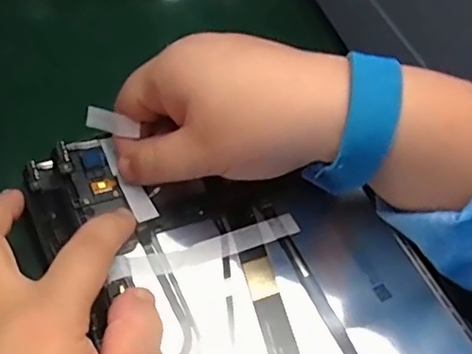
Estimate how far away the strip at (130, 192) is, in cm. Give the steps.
Edge pixels: (92, 105), (153, 219)
True span ≈ 6.1 cm
Span in pixels = √((153 − 92)² + (219 − 105)²) = 129 px
Focal length ≈ 570 px
Depth = focal length × true span ÷ span in pixels = 570 × 6.1 ÷ 129 = 27.0 cm
